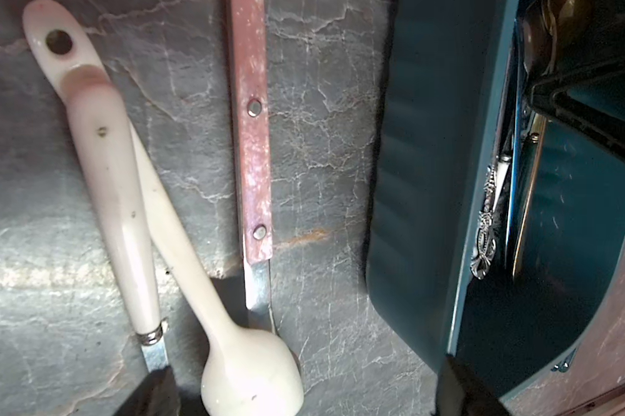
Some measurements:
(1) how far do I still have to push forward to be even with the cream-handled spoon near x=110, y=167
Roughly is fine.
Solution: Around 5 cm forward.
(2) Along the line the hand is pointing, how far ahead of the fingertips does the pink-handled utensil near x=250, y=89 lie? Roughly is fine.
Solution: Something like 8 cm.
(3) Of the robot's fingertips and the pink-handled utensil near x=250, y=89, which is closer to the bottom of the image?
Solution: The robot's fingertips are closer to the bottom edge than the pink-handled utensil near x=250, y=89.
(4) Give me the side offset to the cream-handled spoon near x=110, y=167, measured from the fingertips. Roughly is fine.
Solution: 6 cm to the left.
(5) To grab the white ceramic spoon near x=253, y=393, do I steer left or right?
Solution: Left!
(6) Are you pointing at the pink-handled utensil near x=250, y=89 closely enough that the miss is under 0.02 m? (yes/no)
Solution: no
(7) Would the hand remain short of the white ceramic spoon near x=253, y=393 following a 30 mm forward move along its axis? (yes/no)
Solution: yes
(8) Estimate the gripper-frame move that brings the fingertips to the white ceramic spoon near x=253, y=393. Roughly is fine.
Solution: You'd move 2 cm to the left, 6 cm down and 4 cm forward.
